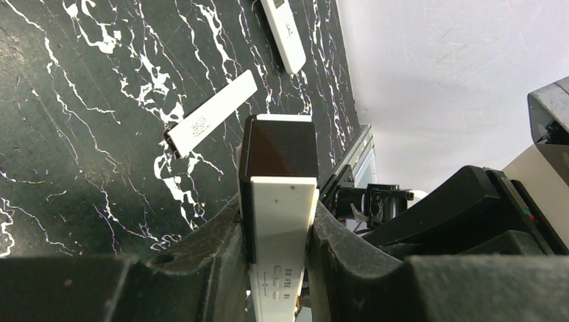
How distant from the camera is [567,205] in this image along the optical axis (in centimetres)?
14.4

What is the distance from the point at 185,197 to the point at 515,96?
681 mm

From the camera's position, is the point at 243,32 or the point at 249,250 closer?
the point at 249,250

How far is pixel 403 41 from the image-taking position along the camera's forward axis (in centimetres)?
69.3

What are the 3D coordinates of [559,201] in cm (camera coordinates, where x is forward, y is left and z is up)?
(14.7, -12.8, -1.9)

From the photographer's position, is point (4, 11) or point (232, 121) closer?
point (4, 11)

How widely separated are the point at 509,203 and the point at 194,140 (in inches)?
10.28

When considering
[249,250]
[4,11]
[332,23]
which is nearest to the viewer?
[249,250]

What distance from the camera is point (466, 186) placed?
16.4 centimetres

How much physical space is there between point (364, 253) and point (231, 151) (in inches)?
12.00

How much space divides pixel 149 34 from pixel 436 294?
0.998 feet

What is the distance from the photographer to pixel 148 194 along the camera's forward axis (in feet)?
0.905

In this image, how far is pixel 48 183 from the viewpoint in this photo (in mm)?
210

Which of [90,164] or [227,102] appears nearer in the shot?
[90,164]

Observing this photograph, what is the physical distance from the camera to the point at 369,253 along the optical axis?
0.080m

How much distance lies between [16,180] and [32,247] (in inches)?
1.73

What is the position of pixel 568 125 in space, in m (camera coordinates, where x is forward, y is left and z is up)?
(0.124, -0.112, 0.014)

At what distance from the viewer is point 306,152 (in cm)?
9.8

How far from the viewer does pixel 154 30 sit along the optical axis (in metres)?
0.280

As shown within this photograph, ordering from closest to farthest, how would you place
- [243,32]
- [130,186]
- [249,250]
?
1. [249,250]
2. [130,186]
3. [243,32]

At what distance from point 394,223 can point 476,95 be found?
0.628m

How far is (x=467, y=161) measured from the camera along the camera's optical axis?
2.487ft

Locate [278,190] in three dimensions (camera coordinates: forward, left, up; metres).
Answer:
(0.095, 0.002, -0.009)
